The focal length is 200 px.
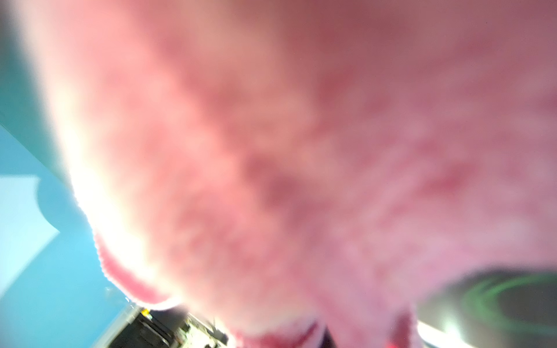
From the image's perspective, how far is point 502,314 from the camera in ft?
0.23
